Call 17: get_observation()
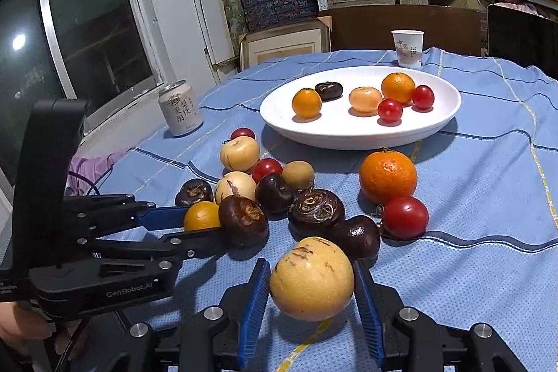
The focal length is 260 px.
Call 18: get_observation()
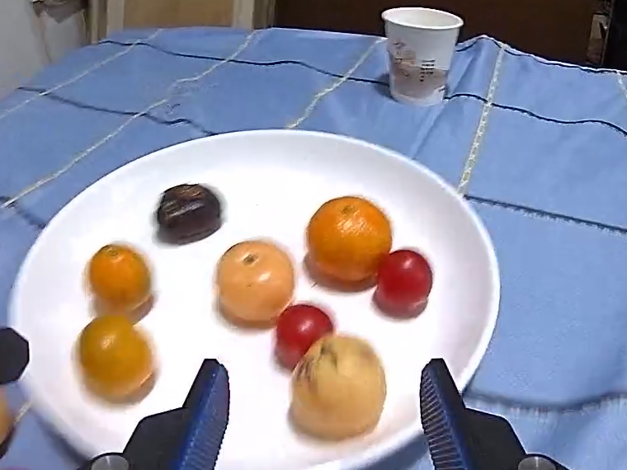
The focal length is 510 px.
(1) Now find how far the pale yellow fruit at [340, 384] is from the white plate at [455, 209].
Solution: 138 mm
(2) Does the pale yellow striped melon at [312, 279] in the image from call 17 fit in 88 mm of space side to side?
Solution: yes
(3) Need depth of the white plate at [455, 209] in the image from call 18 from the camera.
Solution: 286 mm
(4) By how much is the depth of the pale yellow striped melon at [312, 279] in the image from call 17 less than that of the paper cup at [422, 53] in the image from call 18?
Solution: 327 mm
